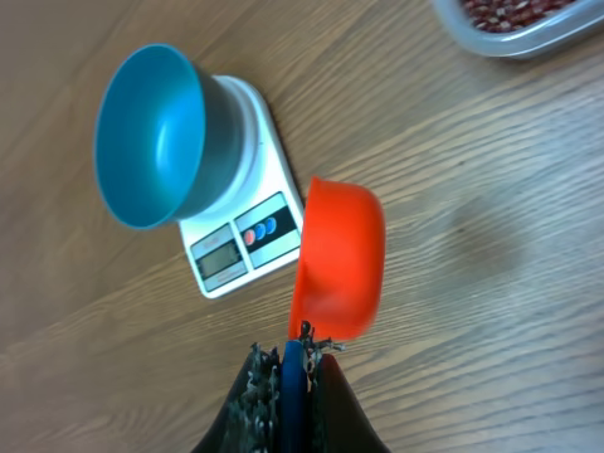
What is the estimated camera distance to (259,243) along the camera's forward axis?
0.398m

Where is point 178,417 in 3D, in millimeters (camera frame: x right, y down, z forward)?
(-148, 228, 487)

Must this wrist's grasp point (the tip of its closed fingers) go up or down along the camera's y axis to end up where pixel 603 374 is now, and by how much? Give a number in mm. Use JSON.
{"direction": "down", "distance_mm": 59}

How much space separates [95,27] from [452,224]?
58.2 cm

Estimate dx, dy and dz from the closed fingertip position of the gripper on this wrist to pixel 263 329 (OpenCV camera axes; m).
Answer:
(-0.039, 0.070, 0.320)

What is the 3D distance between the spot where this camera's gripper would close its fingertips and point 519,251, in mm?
243

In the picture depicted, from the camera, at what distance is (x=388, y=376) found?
33.8 centimetres

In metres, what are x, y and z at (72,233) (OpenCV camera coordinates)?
(-0.363, 0.011, 0.645)

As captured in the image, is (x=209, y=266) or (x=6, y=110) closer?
(x=209, y=266)

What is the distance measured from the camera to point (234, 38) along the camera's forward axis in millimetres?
451

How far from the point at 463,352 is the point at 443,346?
0.015 m

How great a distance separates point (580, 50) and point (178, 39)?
0.433 meters

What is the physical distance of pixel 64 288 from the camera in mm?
653

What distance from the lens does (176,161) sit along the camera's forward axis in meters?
0.441

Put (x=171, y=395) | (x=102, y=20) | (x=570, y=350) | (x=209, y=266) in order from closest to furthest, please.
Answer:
(x=570, y=350), (x=209, y=266), (x=171, y=395), (x=102, y=20)

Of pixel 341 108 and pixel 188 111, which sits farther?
pixel 188 111

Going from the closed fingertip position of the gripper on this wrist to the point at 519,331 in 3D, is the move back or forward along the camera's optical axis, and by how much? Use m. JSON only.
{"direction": "forward", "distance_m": 0.188}

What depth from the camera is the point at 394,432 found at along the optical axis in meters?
0.333

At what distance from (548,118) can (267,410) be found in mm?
291

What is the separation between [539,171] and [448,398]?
17.9 cm

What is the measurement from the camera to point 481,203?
0.300 m

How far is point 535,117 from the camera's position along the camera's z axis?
0.921 feet

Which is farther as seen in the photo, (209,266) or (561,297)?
(209,266)

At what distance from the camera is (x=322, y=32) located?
1.259ft

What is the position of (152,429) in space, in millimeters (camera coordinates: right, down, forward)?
(-188, 256, 514)

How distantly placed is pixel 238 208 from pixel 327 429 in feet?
1.173

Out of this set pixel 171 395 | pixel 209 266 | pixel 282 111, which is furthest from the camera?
pixel 171 395
